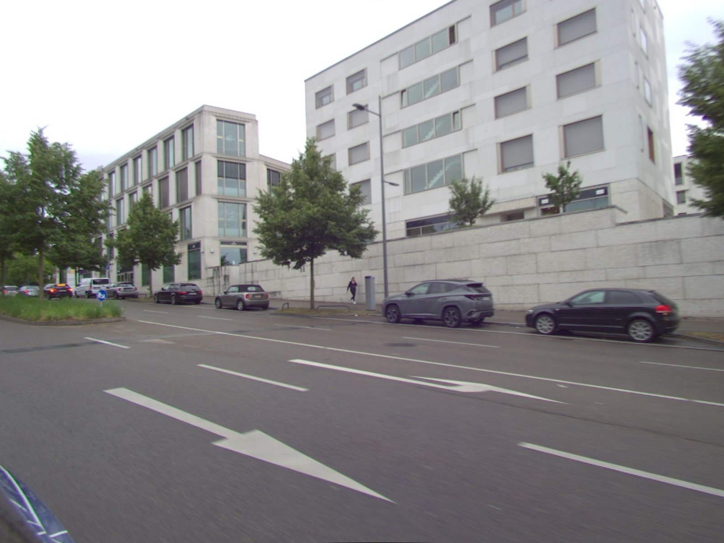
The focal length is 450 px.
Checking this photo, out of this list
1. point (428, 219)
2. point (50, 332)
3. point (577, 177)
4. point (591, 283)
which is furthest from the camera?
point (428, 219)

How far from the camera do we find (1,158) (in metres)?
21.6

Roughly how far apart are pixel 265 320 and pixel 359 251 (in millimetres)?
6839

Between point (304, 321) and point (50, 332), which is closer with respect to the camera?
point (50, 332)

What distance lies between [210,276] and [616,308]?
3653 cm

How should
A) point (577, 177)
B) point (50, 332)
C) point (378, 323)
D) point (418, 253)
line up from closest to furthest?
1. point (50, 332)
2. point (378, 323)
3. point (577, 177)
4. point (418, 253)

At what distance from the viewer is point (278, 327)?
16212mm

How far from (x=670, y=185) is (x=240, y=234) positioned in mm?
36506

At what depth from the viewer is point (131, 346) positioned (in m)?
10.7

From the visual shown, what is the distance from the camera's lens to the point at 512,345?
11257 mm

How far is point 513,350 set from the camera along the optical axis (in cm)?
1046

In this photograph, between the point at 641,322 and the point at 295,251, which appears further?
the point at 295,251

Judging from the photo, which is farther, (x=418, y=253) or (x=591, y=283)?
(x=418, y=253)

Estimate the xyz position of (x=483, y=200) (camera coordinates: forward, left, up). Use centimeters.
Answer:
(2384, -652, 370)

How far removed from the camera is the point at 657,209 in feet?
84.4

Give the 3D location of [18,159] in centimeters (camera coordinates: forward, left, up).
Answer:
(2194, 1617, 511)

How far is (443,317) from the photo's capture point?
52.0 ft

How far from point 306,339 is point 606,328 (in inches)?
327

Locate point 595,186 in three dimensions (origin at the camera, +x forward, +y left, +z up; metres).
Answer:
(23.88, -12.60, 4.49)

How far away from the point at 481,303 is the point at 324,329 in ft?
17.9

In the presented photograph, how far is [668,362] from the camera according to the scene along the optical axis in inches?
349

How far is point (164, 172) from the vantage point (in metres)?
50.0

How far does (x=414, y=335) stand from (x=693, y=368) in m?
7.14
